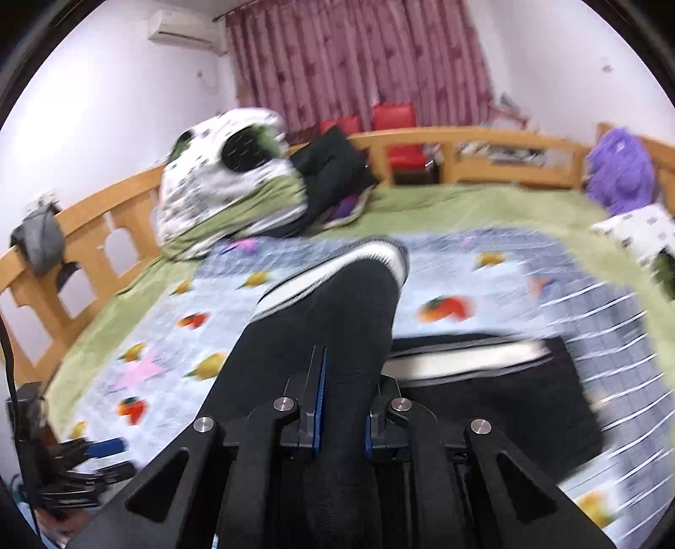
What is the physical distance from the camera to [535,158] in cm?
138.7

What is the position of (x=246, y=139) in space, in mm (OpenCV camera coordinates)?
(-286, -440, 647)

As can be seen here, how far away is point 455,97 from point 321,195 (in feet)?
6.494

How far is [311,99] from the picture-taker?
6.191 ft

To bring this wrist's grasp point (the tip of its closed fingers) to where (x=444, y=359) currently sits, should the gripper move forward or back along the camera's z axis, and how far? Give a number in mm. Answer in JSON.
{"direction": "forward", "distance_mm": 143}

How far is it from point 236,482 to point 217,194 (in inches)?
31.82

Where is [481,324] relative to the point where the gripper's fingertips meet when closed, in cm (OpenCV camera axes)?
(19.9, 1.6, 20.7)

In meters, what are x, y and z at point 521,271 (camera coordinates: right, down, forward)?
(0.325, -0.030, 0.392)

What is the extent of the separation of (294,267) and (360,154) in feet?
1.396

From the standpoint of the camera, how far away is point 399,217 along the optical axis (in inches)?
29.28

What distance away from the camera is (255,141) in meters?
0.656

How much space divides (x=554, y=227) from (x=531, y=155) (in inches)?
56.17

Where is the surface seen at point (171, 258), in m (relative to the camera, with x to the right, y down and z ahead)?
(-0.660, -0.115, 0.846)

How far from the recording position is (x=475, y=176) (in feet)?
2.924

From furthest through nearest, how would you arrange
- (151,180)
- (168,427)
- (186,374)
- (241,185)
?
(151,180)
(241,185)
(186,374)
(168,427)

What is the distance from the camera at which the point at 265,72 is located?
178.4cm

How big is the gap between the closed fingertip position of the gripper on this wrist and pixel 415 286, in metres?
0.333

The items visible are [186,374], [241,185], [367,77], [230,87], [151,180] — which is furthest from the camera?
[230,87]

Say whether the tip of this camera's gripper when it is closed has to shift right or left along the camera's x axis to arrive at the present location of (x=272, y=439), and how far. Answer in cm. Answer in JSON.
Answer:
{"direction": "left", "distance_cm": 2.0}

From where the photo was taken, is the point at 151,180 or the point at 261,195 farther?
the point at 151,180

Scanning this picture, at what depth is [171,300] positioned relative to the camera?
1.874ft

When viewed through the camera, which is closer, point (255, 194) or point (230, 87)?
point (255, 194)

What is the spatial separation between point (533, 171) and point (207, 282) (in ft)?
4.153

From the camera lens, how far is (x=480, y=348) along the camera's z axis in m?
0.261

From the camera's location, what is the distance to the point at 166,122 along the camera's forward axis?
141.2 cm

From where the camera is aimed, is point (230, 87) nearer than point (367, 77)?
No

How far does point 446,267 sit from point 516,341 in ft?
0.766
